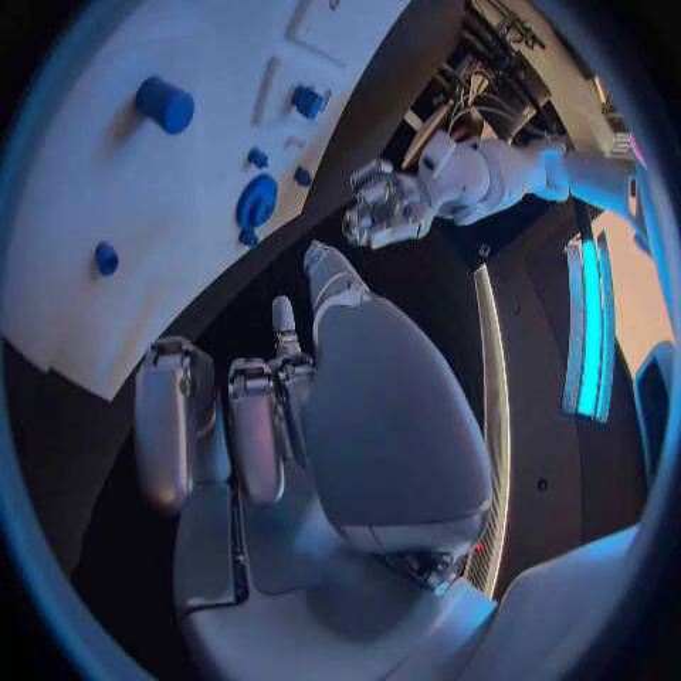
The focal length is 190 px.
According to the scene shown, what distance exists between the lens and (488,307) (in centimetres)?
182.6

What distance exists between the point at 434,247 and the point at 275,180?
1.94 meters

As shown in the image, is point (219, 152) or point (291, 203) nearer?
point (219, 152)

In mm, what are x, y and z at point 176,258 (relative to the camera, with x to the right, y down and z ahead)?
(-153, -64, 143)

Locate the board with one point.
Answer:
[101,186]

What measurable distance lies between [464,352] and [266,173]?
1.73m

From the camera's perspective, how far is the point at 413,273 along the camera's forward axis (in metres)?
1.34

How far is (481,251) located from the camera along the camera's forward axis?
2033mm

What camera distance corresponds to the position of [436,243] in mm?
1768

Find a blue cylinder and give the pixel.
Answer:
[163, 104]

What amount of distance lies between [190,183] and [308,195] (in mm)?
268

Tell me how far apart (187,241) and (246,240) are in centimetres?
9.0

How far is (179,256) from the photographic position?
0.14 m

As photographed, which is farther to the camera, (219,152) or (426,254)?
(426,254)

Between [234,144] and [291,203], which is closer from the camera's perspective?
[234,144]

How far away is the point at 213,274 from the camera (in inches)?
8.89

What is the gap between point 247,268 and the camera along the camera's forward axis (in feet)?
1.05

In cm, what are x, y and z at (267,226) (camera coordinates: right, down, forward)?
(-10.9, -14.8, 27.9)

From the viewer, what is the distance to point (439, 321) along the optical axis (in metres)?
1.33
